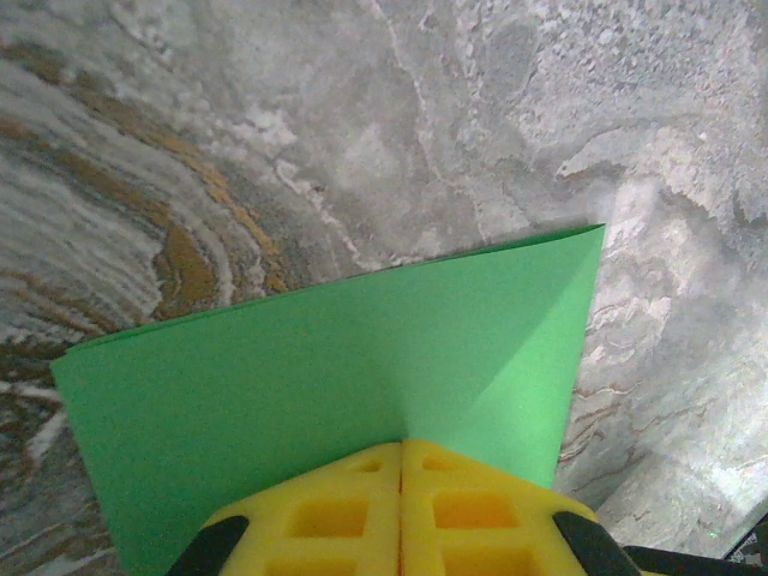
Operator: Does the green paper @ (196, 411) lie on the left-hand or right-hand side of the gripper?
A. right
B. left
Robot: B
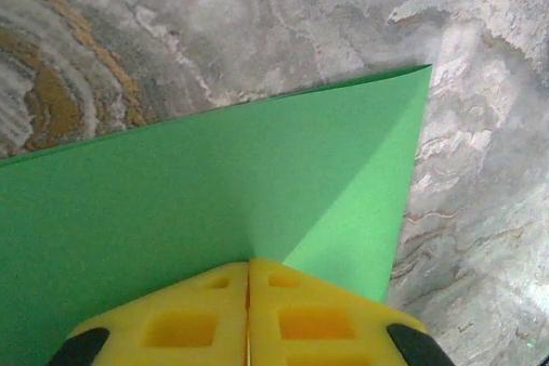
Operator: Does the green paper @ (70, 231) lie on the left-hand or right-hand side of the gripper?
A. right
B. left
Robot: B
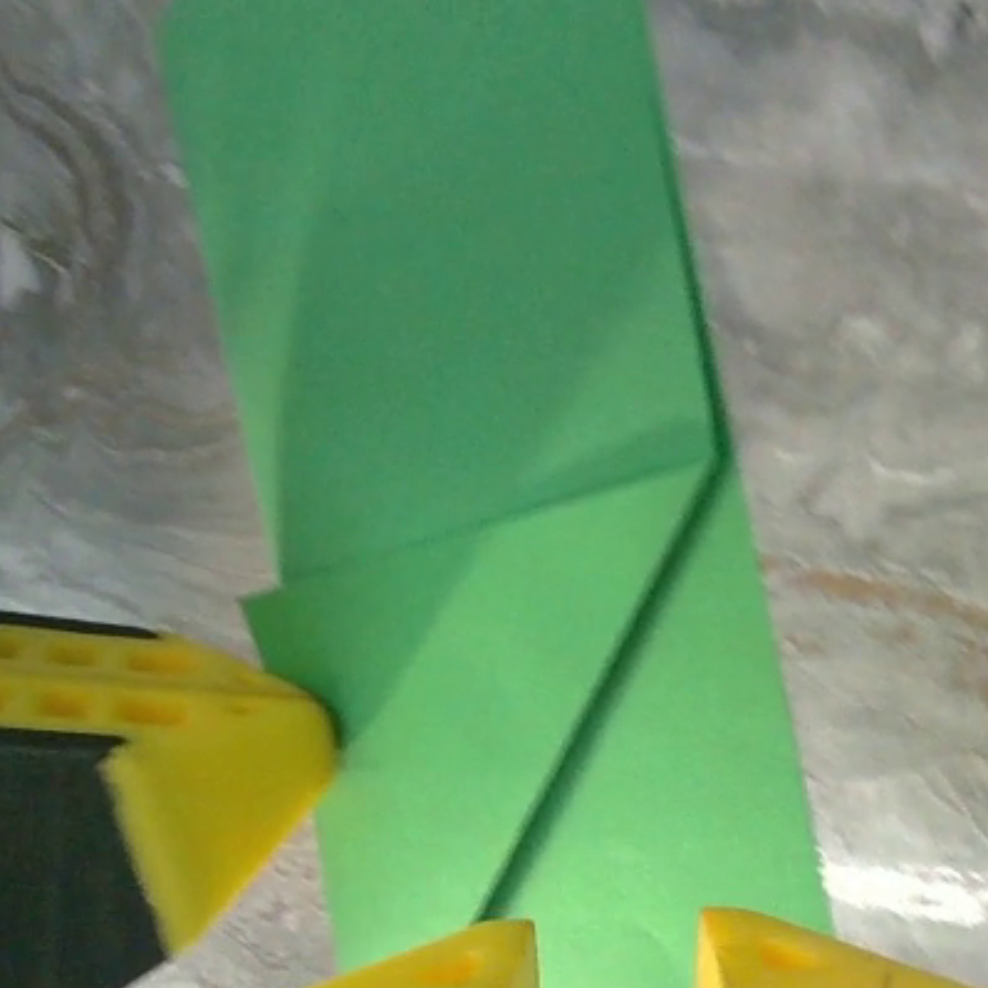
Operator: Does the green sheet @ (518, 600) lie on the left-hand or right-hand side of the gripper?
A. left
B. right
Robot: A
